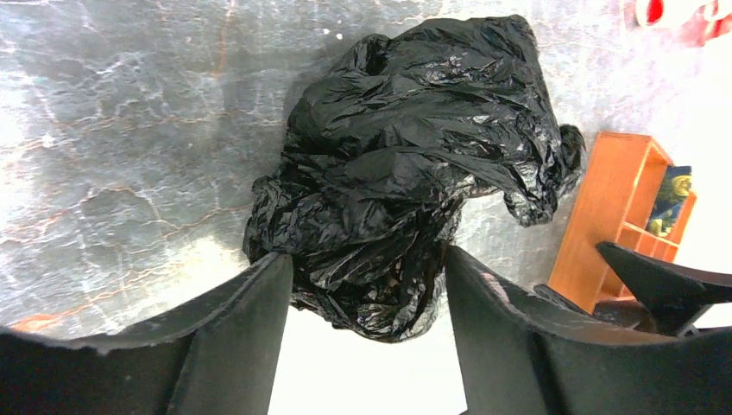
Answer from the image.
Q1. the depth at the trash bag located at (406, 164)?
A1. Roughly 12.6 cm from the viewpoint.

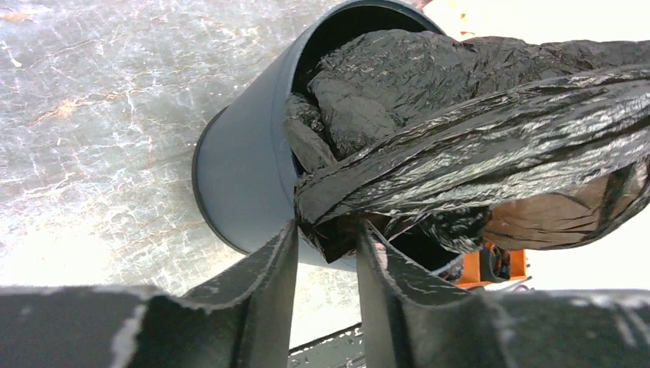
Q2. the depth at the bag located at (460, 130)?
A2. Roughly 13.5 cm from the viewpoint.

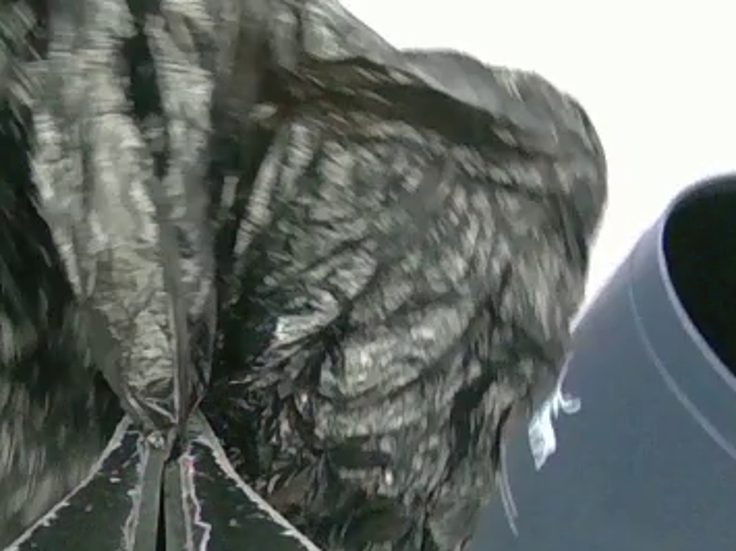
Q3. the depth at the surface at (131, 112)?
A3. Roughly 12.5 cm from the viewpoint.

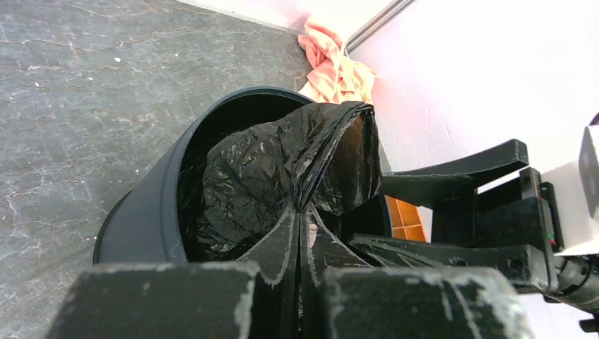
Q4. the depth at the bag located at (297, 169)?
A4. Roughly 14.5 cm from the viewpoint.

